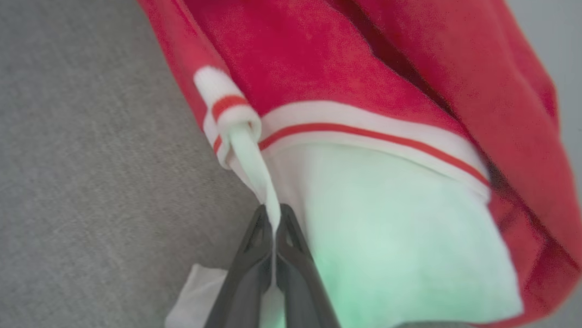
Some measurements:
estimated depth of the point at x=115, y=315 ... 96 mm
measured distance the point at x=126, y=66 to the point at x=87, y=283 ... 90 mm
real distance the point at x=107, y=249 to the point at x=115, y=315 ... 25 mm
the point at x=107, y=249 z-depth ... 99 mm
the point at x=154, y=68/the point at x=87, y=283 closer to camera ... the point at x=87, y=283
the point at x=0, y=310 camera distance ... 85 mm
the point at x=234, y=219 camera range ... 115 mm
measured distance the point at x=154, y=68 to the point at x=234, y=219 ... 76 mm
